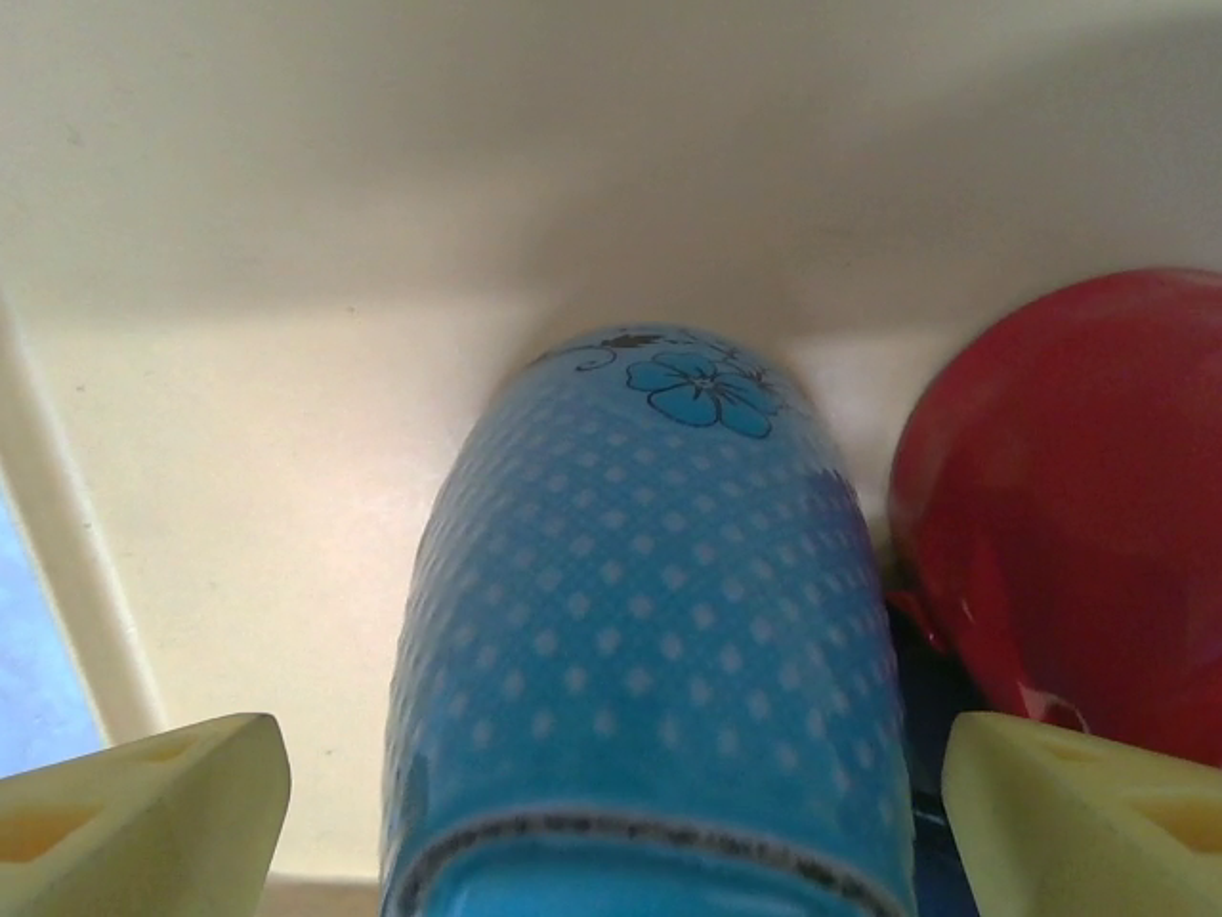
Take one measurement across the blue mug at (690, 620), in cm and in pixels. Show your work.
Physical size ≈ 6.3 cm
Endpoints: (405, 620), (886, 620)
Apparent size = 886 − 405 = 481 px
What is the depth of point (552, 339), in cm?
15.0
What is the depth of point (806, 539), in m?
0.10
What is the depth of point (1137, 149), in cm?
13.0
